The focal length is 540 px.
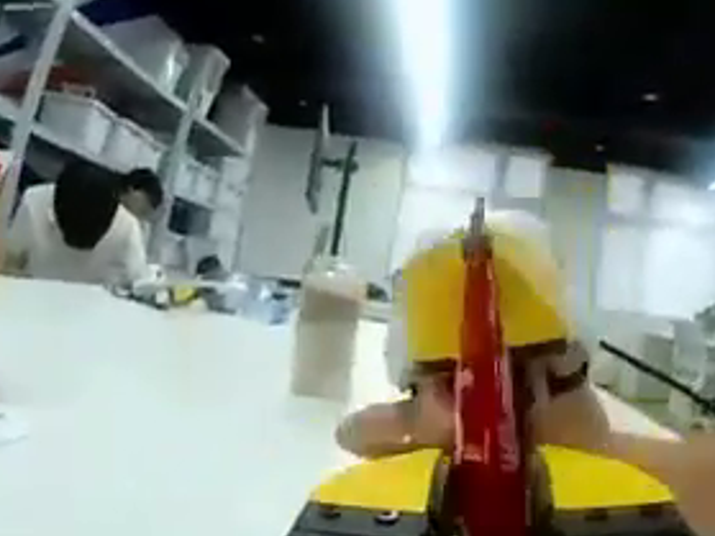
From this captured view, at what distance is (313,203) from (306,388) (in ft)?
5.319

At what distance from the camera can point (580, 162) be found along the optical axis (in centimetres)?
466.8

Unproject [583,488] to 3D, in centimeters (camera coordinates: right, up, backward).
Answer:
(3.6, -3.9, -8.1)

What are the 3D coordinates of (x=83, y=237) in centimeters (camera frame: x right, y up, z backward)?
(-77.2, 6.0, -136.6)

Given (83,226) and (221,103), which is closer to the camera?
(83,226)

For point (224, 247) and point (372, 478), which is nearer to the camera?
point (372, 478)

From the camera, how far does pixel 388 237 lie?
16.569 ft

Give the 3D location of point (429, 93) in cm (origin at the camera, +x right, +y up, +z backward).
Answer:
(56.1, 143.7, -430.1)

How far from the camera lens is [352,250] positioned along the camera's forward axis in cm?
506.8

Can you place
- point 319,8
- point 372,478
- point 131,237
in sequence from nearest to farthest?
1. point 372,478
2. point 131,237
3. point 319,8

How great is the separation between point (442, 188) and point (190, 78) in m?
2.537

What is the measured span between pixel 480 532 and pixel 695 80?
12.687ft

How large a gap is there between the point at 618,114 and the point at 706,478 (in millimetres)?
4307

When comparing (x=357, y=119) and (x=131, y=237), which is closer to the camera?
(x=131, y=237)

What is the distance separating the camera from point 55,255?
144.7 cm

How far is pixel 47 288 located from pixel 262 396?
645 millimetres

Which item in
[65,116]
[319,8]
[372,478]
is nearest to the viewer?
[372,478]

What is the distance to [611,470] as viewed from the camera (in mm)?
85

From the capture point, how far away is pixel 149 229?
11.076 ft

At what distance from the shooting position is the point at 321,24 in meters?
3.513

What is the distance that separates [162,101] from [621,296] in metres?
4.020

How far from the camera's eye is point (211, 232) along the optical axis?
4450 millimetres

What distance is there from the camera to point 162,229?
345.5 centimetres
